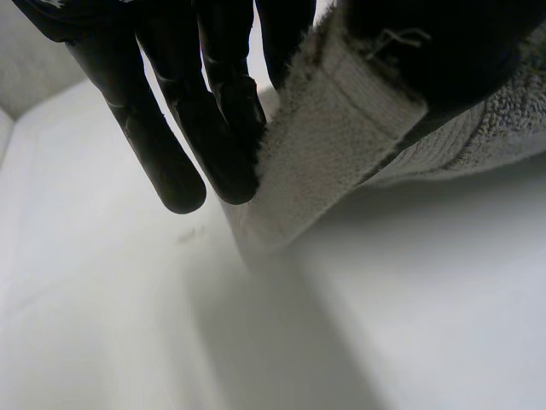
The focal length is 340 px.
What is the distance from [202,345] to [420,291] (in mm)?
146

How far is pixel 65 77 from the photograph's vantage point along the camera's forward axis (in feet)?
2.21

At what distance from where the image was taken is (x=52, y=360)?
0.26 metres

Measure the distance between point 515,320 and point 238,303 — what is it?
0.17 m

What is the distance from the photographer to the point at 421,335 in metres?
0.19

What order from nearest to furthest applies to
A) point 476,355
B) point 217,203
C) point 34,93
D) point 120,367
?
point 476,355
point 120,367
point 217,203
point 34,93

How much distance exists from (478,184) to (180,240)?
0.24 metres

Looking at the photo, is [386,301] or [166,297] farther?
[166,297]

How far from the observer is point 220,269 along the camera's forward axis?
26.1 cm

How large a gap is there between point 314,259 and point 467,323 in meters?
0.10

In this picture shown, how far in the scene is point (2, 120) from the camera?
2.054 feet

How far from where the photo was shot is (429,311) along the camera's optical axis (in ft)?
0.65

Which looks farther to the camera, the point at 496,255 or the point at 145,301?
the point at 145,301

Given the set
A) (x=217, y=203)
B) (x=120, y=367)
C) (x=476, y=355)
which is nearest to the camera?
(x=476, y=355)

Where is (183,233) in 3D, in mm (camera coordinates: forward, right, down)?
(298, -80, 23)

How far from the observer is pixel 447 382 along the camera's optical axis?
0.17 m

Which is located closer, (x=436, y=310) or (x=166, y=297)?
(x=436, y=310)

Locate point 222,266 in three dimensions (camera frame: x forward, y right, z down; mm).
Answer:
(263, -40, 46)

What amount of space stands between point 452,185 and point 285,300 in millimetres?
147

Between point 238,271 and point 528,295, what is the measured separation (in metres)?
0.18

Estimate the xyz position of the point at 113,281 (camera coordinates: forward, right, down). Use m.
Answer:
(0.291, -0.140, 0.064)

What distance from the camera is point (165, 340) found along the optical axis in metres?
0.24

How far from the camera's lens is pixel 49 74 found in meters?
0.66
